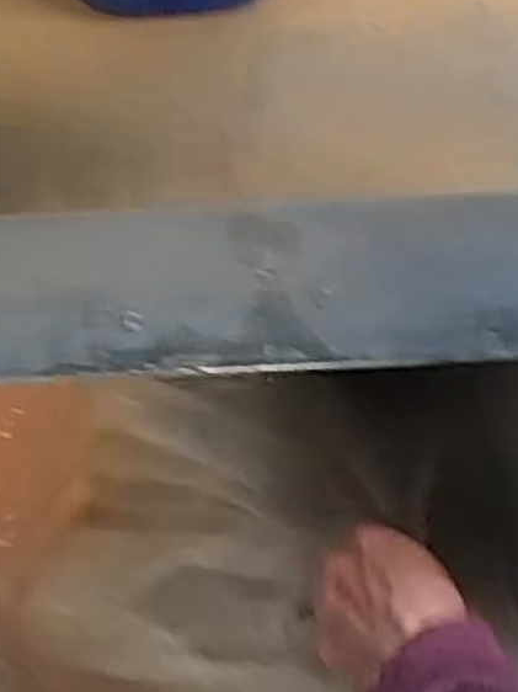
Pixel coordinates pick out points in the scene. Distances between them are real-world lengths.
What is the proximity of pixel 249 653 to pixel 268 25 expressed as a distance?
84.6 centimetres

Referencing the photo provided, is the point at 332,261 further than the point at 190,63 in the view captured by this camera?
No

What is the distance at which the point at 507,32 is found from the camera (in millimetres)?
1211

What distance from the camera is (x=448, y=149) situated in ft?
4.086

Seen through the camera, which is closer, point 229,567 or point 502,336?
point 502,336

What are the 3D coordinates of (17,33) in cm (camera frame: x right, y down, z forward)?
(-30.8, -39.8, 113.3)

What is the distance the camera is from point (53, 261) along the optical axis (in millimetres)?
404

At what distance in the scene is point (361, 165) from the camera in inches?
49.02

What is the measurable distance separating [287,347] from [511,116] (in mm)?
933

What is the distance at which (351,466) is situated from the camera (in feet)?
1.984

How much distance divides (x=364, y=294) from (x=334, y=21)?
863mm

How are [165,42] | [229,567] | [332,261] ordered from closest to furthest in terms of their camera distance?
[332,261], [229,567], [165,42]

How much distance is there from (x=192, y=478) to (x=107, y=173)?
2.102 ft

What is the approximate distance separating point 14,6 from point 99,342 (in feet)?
2.812

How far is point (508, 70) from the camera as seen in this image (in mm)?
1222

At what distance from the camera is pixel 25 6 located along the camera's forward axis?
111.5cm

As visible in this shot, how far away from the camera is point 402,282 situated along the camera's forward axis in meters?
0.419

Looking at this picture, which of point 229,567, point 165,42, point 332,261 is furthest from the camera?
point 165,42

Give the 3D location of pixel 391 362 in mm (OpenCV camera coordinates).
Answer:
(58, 6, 421)

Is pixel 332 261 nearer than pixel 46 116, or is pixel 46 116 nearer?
pixel 332 261

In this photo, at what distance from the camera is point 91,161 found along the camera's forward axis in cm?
118.3

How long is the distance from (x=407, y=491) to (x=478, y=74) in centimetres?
80.3

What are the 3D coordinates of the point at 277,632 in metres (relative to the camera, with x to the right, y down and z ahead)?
(0.009, 0.162, 0.570)
